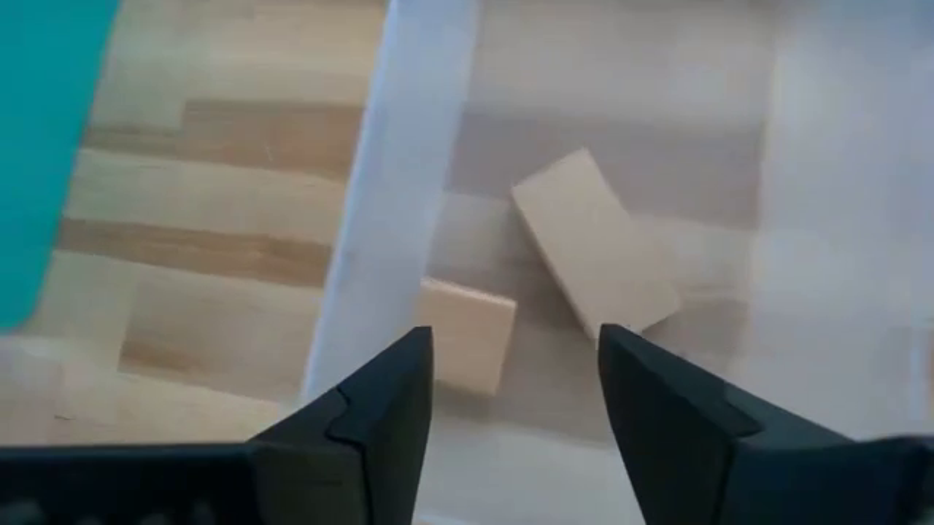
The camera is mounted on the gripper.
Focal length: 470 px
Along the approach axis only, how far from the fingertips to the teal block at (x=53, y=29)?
Approx. 10.8 cm
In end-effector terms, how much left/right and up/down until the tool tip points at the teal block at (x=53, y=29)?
Left by 17.6 cm; up by 7.7 cm
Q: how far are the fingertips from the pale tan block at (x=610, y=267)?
Approx. 6.2 cm
